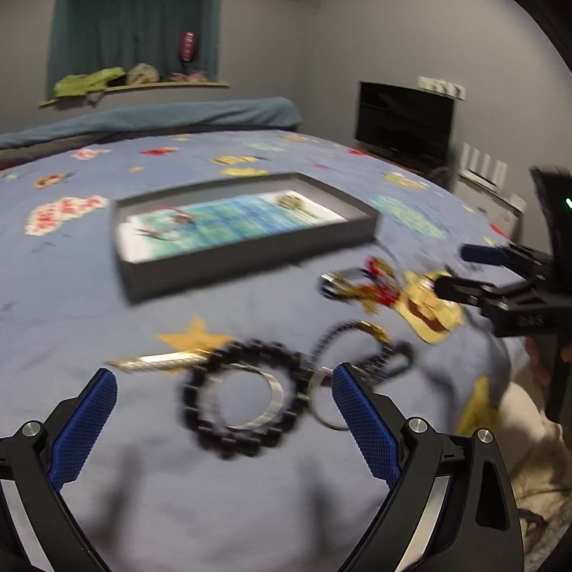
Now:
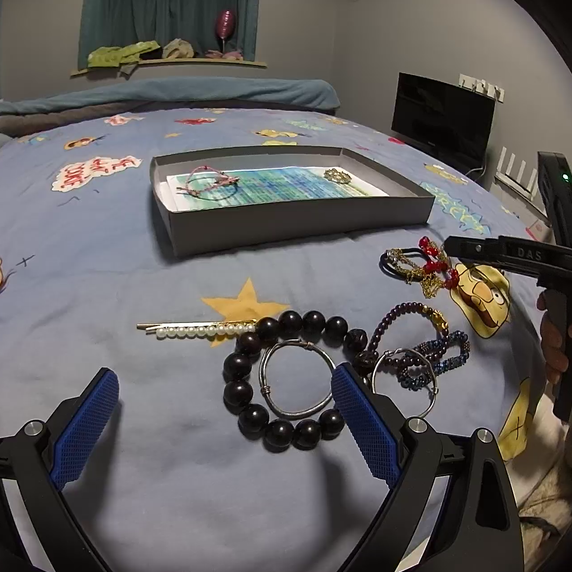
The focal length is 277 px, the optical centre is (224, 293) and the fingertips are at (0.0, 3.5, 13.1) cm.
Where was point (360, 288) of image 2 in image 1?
[300, 313]
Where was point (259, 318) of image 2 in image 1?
[207, 349]
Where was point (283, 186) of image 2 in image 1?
[236, 220]
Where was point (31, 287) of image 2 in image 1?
[17, 332]
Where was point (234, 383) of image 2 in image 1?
[188, 405]
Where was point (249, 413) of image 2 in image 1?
[200, 429]
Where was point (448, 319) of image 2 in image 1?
[390, 331]
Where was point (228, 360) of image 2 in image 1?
[183, 387]
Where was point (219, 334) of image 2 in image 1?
[175, 365]
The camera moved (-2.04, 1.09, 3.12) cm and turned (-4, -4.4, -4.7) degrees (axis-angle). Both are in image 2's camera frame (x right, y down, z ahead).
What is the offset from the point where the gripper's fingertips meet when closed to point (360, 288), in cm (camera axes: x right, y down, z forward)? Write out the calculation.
Match in image 1: (300, 313)
Lens distortion: too large to triangulate
Depth ≈ 18.0 cm
Right of the camera ≈ 9.7 cm
Down from the camera ≈ -0.4 cm
Offset = (right, down, depth) − fingertips = (9.7, -0.4, 18.0) − (0.0, 3.5, 13.1) = (9.7, -3.9, 4.9) cm
Between the fingers? no
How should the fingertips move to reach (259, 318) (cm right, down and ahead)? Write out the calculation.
Match in image 1: (207, 349)
Lens distortion: small
Corrected for the turn = (207, 349) rotated by (4, 4.4, 4.7) degrees = (225, 328)
Disparity in x = 225 − 259 = -34 px
Pixels from centre = 225 − 224 = 1 px
Depth = (focal length × move right − pixels from centre × move ahead) ÷ disparity = (277 × (-2.04) − 1 × 3.12) ÷ (-34) = (-565.08 − 3.12) ÷ (-34) = -568.2 ÷ (-34) = 16.7 cm
Right of the camera = (x − centre x) × depth ÷ focal length = (259 − 224) × 16.7 ÷ 277 = 2.1 cm
Down from the camera = (y − centre y) × depth ÷ focal length = (318 − 293) × 16.7 ÷ 277 = 1.5 cm
Offset = (right, down, depth) − fingertips = (2.1, 1.5, 16.7) − (0.0, 3.5, 13.1) = (2.1, -2.0, 3.6) cm
Between the fingers? no
